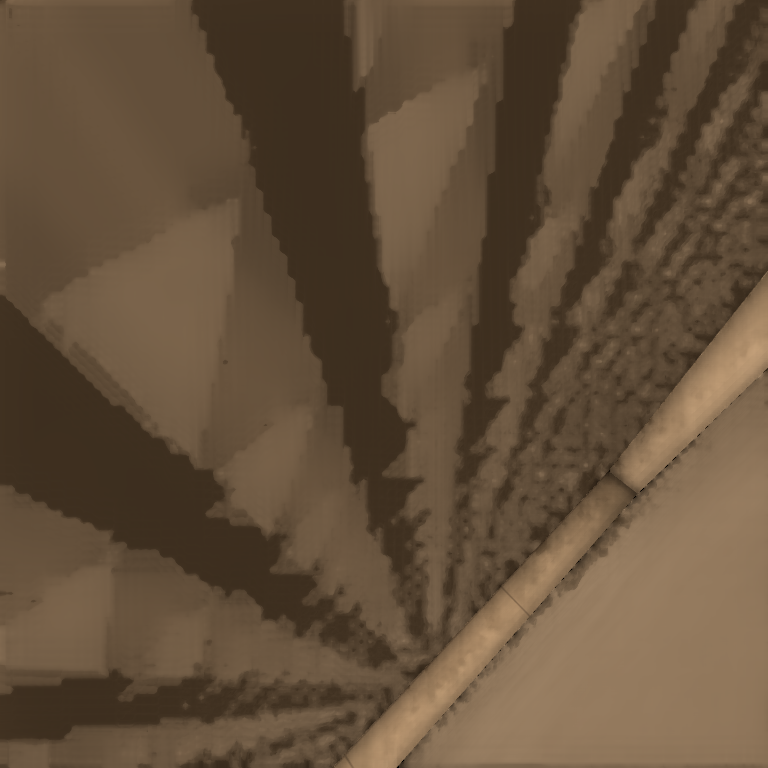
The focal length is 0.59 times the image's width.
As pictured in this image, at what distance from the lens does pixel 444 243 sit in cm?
7.1

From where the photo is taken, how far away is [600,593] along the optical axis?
360 mm

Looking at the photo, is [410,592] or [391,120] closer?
[391,120]

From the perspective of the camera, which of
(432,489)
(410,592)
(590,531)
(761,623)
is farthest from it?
(590,531)

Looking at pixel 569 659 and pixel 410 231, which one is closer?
pixel 410 231

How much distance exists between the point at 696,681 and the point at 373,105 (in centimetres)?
14.1

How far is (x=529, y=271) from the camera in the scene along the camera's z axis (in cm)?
9.9

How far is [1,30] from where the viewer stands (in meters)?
0.03

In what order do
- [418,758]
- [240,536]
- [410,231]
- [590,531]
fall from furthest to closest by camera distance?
[590,531] → [418,758] → [240,536] → [410,231]

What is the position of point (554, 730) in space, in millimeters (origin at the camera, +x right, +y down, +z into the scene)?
(67, 135, 181)

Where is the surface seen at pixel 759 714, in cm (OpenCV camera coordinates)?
(6.6, 5.8, 8.2)

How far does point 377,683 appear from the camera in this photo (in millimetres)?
447

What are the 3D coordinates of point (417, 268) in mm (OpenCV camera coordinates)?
(5, -18, 70)

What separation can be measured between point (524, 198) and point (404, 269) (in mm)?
28

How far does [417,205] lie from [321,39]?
0.02m

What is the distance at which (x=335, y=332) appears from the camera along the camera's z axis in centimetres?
6.6

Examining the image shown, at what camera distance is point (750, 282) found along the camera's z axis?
0.53 m

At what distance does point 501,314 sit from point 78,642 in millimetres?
96

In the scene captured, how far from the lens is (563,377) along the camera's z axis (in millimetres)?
182

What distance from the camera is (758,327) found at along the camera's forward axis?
2.158 feet

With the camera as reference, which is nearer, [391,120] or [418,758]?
[391,120]

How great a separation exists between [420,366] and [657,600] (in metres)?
0.18

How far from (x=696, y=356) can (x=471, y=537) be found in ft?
2.02
